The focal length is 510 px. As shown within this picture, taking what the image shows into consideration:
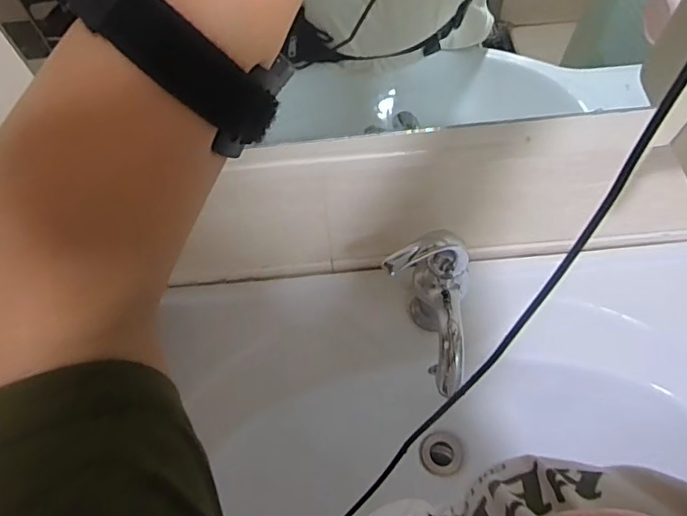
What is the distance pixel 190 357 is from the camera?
635mm

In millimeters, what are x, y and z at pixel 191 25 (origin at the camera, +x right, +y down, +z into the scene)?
(-48, -73, 162)

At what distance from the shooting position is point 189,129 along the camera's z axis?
17.7cm

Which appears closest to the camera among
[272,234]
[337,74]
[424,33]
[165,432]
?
[165,432]

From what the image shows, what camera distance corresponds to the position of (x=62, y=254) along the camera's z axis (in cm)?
16.9

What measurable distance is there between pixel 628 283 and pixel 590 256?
0.192ft

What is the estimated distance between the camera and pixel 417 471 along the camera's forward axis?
746mm

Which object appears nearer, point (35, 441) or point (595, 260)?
point (35, 441)

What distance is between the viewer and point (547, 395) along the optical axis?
0.735m

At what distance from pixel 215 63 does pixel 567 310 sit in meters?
0.671

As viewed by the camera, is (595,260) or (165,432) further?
(595,260)

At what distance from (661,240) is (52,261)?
0.684 meters

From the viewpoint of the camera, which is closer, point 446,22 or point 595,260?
point 595,260

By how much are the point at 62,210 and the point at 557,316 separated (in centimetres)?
69.1

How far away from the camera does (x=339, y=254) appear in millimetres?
688

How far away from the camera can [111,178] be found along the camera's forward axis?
0.171m

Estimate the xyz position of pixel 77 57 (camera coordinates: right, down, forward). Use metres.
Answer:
(-0.084, -0.063, 0.163)

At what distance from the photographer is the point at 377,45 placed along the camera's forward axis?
796 mm

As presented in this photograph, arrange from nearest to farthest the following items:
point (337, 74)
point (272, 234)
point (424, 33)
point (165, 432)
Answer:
point (165, 432)
point (272, 234)
point (424, 33)
point (337, 74)

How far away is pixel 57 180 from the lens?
16.5cm

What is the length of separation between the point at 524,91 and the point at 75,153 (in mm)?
872

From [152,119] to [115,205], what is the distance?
0.031 metres

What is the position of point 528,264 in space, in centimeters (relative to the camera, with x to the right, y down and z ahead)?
(26.2, 1.0, 72.9)
